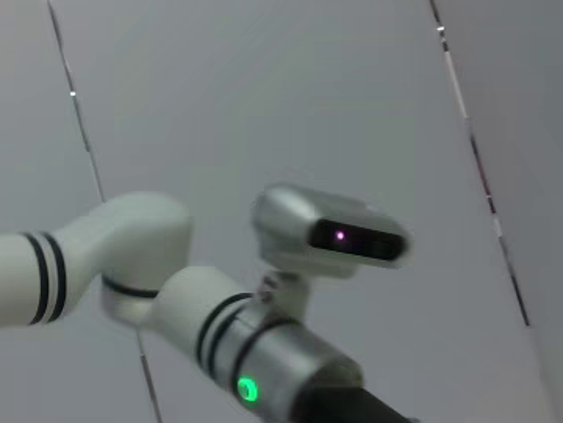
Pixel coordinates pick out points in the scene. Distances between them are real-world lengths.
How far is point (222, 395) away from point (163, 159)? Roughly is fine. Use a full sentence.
The straight-line distance between point (222, 395) and point (163, 159) is 244 millimeters.
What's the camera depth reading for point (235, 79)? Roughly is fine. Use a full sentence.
From where the picture was taken, point (235, 79) is about 973 millimeters away.
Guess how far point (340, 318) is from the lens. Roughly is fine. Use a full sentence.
The depth of point (340, 318) is 987 millimeters.
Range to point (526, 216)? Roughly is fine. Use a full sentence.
From the lens, point (526, 216) is about 987 millimeters away.
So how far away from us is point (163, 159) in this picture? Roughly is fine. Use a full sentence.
From the lens, point (163, 159) is about 947 millimeters away.
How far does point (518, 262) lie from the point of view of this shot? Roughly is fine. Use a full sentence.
The scene depth at point (518, 262) is 1022 millimeters.
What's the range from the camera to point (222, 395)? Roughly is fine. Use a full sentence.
In this image, the depth of point (222, 395) is roughly 948 millimeters.
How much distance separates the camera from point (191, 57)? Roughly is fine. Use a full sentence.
By my estimate, point (191, 57) is 962 millimeters from the camera.
